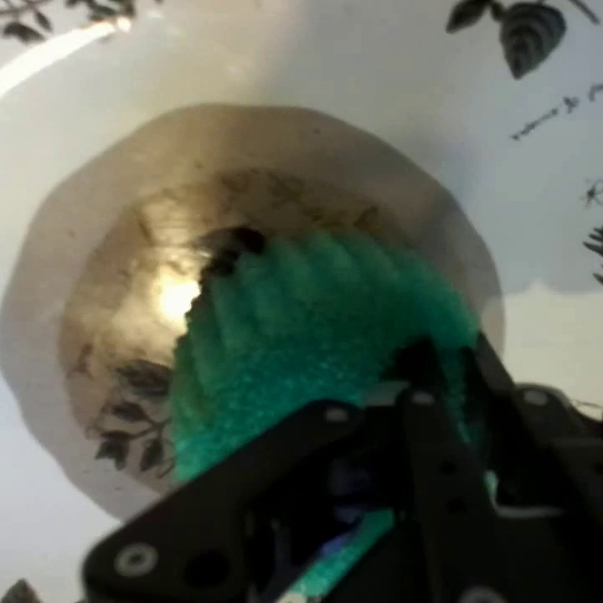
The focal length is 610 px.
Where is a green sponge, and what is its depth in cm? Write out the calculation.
Position in the image: (324, 302)
Edge pixels: (175, 369), (474, 317)
Apparent size = √((474 - 175)² + (369 - 317)²) = 303 px
True size ≈ 7.8 cm
Depth = focal length · true size / apparent size = 610 · 7.8 / 303 = 15.7 cm
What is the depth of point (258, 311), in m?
0.146
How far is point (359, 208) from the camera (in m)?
0.173
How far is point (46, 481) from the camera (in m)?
0.196
